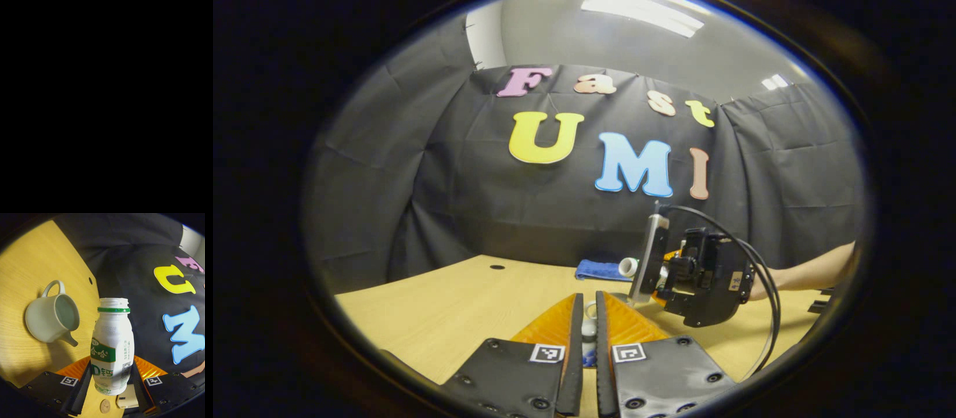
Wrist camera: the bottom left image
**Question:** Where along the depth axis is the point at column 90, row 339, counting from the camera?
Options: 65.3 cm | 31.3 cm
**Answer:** 31.3 cm

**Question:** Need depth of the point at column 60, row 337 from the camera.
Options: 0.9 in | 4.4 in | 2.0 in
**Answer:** 4.4 in

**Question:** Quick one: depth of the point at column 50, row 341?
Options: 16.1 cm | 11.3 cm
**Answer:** 11.3 cm

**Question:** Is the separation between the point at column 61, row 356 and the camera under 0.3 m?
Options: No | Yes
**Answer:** Yes

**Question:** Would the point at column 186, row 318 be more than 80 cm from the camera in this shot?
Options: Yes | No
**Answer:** No

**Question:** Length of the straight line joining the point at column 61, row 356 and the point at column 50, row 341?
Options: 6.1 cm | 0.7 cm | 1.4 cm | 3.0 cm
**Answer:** 6.1 cm

